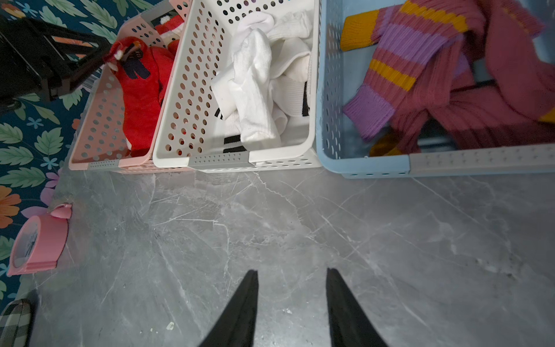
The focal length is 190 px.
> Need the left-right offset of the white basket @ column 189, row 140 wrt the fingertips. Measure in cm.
Looks like 14.6cm left.
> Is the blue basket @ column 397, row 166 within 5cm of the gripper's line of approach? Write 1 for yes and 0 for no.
0
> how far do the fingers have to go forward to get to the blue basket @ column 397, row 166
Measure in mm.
61mm in the pointing direction.
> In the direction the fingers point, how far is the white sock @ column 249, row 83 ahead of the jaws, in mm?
171mm forward.
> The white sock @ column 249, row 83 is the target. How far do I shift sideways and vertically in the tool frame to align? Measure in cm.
It's 4.3cm left and 7.0cm up.
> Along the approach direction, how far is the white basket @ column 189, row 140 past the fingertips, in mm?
Around 212mm forward.
